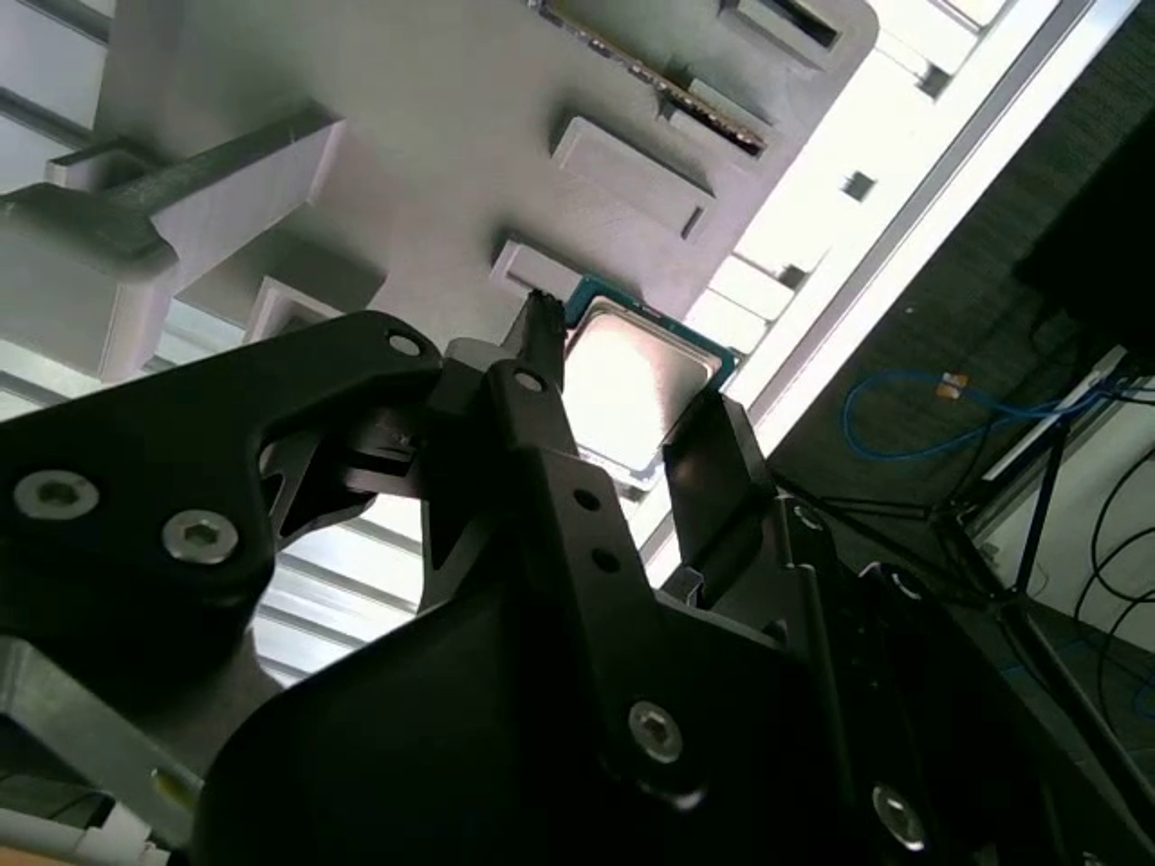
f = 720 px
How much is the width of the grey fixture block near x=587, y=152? Around 1.6 centimeters
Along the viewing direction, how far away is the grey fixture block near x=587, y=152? Around 23.9 centimeters
